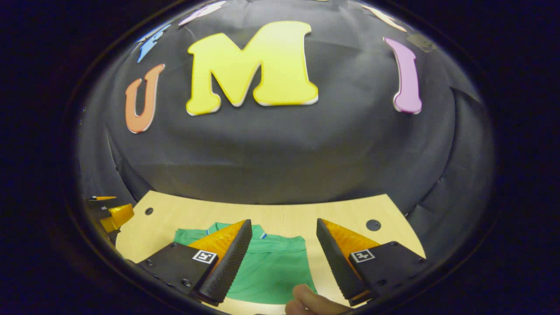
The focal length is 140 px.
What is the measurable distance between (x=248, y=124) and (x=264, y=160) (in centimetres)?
11.5

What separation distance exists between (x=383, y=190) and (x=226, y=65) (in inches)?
27.43

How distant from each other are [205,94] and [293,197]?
0.44 m

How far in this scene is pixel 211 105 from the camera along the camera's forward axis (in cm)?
31.9

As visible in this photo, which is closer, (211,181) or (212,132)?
(212,132)

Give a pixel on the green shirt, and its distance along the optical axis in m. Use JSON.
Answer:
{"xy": [271, 267], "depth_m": 0.226}

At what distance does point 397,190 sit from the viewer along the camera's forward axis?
408 mm

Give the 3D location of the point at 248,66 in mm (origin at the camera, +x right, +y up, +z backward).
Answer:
(-84, 278, -277)

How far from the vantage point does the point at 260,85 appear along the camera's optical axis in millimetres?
296

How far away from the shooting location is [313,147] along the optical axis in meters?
0.35

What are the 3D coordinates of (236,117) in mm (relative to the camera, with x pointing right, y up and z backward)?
(-114, 129, -330)

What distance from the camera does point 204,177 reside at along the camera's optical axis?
15.96 inches

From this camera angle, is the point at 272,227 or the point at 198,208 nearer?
the point at 272,227

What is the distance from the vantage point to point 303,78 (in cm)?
28.4

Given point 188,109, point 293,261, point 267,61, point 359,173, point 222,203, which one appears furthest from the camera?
point 222,203

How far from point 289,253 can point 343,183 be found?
0.923ft

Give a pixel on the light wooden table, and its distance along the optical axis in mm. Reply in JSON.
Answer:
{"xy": [280, 214], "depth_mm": 399}

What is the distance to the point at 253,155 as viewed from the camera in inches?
14.41

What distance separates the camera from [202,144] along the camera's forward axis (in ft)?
1.17
